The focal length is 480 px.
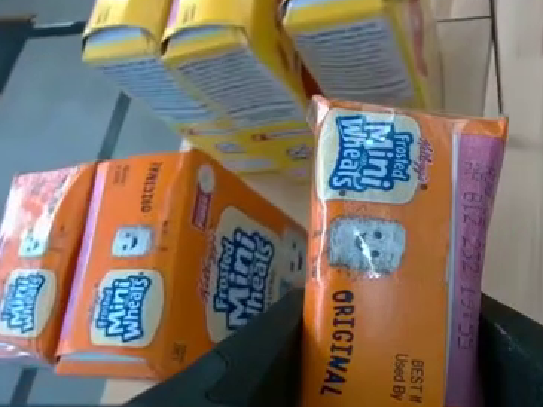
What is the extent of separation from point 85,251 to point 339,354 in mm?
116

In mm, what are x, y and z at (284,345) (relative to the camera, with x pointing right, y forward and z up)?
(2, 77, -23)

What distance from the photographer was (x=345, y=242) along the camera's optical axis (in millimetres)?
89

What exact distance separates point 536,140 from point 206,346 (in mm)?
332

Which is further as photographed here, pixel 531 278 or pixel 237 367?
pixel 531 278

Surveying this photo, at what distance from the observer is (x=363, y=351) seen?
0.080 m

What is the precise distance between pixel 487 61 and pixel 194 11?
167mm

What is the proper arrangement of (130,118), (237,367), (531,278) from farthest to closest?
(130,118) → (531,278) → (237,367)

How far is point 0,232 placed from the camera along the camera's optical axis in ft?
0.625

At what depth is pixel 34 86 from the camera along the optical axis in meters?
2.453

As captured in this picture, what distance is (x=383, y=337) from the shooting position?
3.18 inches

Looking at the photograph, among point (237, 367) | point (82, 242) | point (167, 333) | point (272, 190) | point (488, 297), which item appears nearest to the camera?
point (237, 367)

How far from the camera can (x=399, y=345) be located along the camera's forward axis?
0.262ft

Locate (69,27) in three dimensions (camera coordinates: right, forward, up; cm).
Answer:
(-95.3, 251.5, 84.1)

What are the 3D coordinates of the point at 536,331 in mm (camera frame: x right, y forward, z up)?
(45, 75, -22)

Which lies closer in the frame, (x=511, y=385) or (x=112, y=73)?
(x=511, y=385)

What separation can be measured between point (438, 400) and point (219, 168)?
123 mm

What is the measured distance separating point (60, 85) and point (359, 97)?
2418 millimetres

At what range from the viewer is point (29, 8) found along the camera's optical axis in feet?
9.059

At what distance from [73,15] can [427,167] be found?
9.114ft

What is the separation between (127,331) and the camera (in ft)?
0.502

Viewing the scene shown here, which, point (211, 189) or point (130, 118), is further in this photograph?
point (130, 118)

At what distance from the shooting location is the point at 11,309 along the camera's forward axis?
17.5cm
